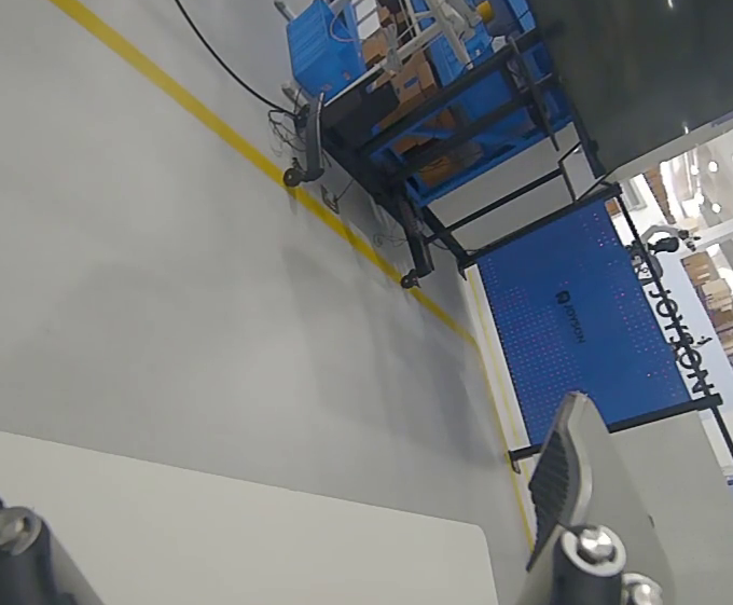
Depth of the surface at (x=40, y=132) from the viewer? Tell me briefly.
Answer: From the viewpoint of this photo, the surface at (x=40, y=132) is 117.1 cm away.
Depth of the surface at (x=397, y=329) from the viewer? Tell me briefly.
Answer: From the viewpoint of this photo, the surface at (x=397, y=329) is 255.6 cm away.
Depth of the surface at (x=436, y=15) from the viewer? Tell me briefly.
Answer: From the viewpoint of this photo, the surface at (x=436, y=15) is 243.0 cm away.
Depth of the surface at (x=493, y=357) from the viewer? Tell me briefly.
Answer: From the viewpoint of this photo, the surface at (x=493, y=357) is 359.0 cm away.
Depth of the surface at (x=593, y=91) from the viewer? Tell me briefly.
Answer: From the viewpoint of this photo, the surface at (x=593, y=91) is 237.7 cm away.
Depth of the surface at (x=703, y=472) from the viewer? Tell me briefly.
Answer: From the viewpoint of this photo, the surface at (x=703, y=472) is 266.6 cm away.
